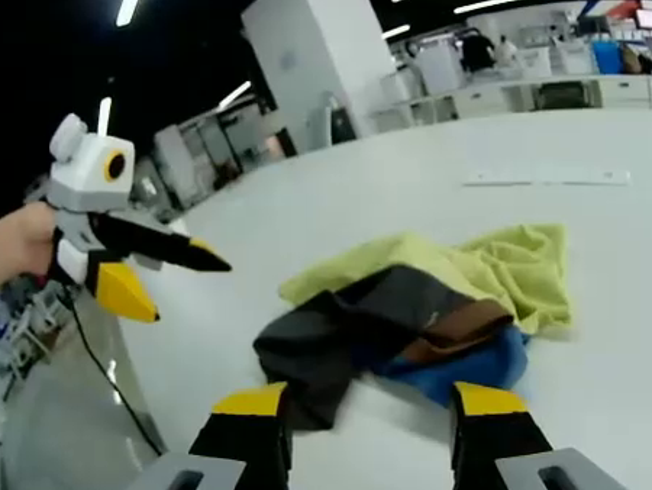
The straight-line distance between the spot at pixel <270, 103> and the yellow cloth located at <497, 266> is 3.82 m.
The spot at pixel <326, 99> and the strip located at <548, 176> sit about 2.90 m from each other.
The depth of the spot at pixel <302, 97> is 3.11 m.
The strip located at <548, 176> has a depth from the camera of 0.39 m.
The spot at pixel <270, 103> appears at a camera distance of 3.51 m.
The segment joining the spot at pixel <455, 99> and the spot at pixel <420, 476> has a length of 2.50 m.
